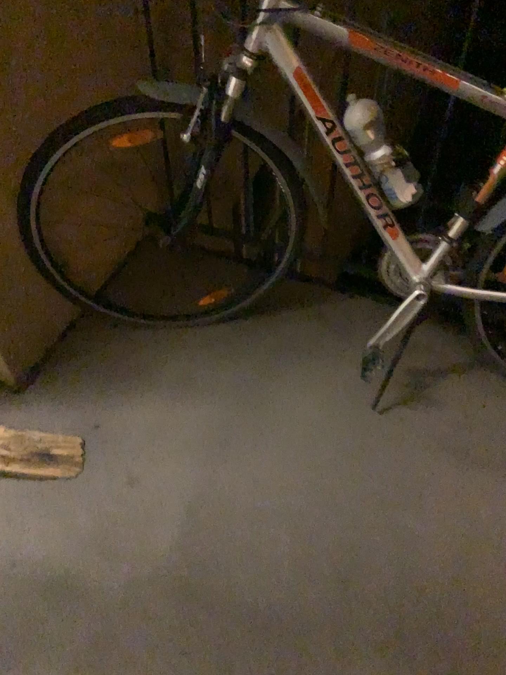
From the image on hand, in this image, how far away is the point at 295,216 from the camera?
53.7 inches

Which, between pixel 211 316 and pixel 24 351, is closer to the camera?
pixel 24 351

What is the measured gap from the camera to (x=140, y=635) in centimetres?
109

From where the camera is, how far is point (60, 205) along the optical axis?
143cm

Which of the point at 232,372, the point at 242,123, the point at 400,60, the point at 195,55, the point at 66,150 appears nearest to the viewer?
the point at 400,60

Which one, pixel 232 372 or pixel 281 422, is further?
pixel 232 372

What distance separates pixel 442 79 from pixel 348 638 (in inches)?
41.7

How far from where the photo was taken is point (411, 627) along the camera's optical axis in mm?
1081

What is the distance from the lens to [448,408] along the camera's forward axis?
4.64 feet

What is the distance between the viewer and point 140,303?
5.47 ft

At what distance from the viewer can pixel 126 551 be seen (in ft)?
3.91

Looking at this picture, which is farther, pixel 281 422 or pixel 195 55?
pixel 195 55

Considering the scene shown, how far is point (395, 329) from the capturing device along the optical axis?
1352mm

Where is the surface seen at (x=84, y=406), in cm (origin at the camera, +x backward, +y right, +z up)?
(-144, -43, -19)

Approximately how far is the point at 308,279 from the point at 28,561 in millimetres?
1066

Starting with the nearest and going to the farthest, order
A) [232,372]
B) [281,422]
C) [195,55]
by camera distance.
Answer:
[281,422] < [232,372] < [195,55]

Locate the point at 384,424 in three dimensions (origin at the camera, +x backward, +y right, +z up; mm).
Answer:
(-1386, 329, -233)

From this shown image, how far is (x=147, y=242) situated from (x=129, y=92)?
0.48 metres

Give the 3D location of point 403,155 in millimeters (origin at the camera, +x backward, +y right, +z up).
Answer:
(-1179, 318, 368)

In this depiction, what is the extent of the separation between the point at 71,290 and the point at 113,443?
0.42m

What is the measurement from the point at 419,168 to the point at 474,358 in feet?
1.76

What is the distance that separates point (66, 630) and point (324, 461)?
643 mm

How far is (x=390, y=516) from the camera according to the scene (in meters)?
1.23
